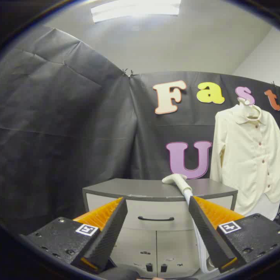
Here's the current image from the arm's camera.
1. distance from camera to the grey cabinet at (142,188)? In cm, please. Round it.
Close to 44 cm.
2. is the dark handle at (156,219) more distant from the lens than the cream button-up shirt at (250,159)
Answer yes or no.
No.
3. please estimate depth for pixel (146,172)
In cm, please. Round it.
Pixel (146,172) sits about 86 cm away.
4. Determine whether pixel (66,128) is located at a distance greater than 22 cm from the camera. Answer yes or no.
Yes.
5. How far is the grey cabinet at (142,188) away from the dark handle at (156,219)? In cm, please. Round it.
14 cm or so.
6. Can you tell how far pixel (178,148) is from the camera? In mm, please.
Looks like 859 mm.
